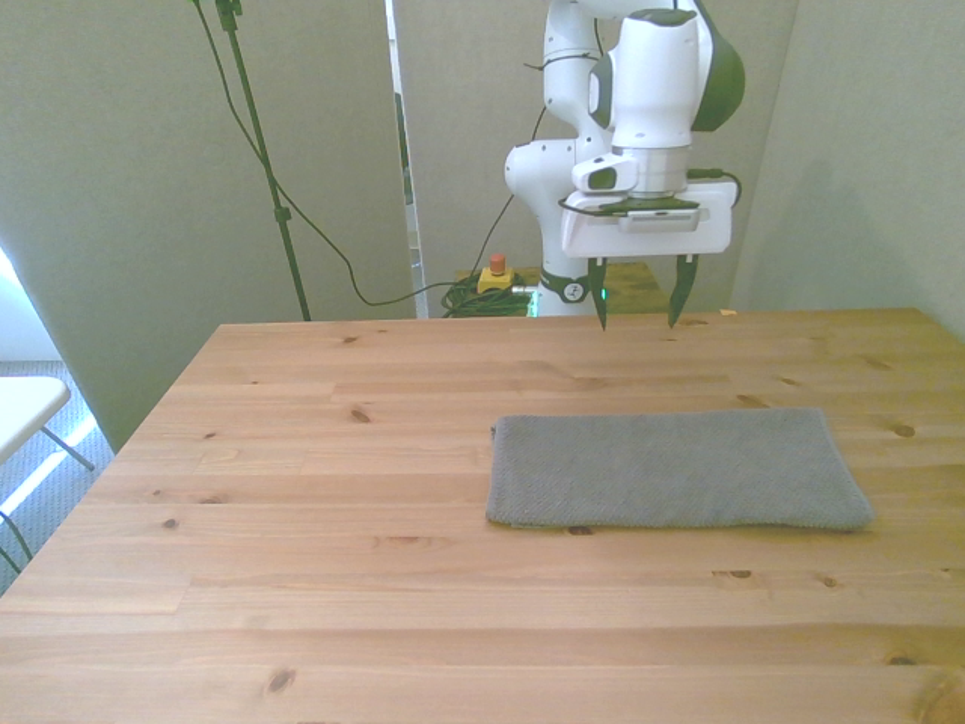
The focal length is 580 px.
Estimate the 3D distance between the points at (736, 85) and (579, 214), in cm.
23.3
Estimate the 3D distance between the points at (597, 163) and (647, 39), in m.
0.13
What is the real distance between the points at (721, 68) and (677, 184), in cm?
15.6
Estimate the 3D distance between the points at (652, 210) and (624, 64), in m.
0.16
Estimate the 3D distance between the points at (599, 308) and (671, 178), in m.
0.17
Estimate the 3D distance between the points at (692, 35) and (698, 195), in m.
0.16
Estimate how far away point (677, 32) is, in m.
0.57
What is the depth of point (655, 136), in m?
0.61
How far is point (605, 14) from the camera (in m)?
0.80
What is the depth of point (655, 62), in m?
0.58
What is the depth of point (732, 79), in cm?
66.2
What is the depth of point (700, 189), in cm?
65.4
